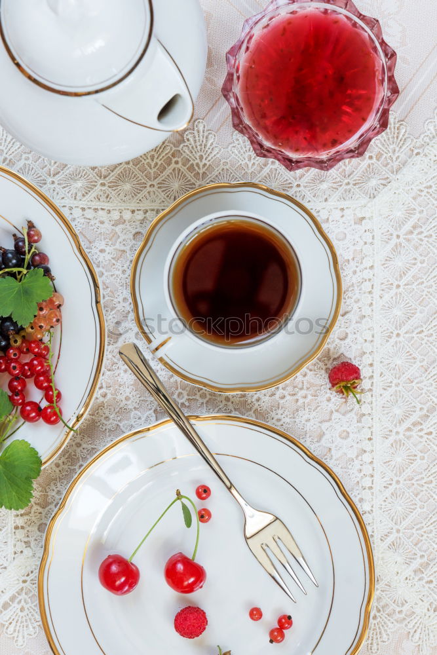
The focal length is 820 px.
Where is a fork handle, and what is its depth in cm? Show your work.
Position in the image: (173, 410)
Edges: (124, 344), (246, 507)
Apparent span = √((246 - 124)² + (507 - 344)²) = 204 px
True span ≈ 11.2 cm
Distance = focal length · true span / apparent span = 820 · 11.2 / 204 = 45.0 cm
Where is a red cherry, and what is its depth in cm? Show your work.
Position in the image: (184, 574)
Edges: (167, 562), (202, 586)
Apparent span = √((202 - 167)² + (586 - 562)²) = 42 px
True span ≈ 2.4 cm
Distance = focal length · true span / apparent span = 820 · 2.4 / 42 = 46.9 cm
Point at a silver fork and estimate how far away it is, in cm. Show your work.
Position in the image: (255, 520)
Edges: (124, 345), (304, 593)
Apparent span = √((304 - 124)² + (593 - 345)²) = 306 px
True span ≈ 17.3 cm
Distance = focal length · true span / apparent span = 820 · 17.3 / 306 = 46.4 cm
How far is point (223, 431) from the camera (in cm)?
46.0
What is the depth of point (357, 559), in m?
0.463
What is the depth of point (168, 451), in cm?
46.2
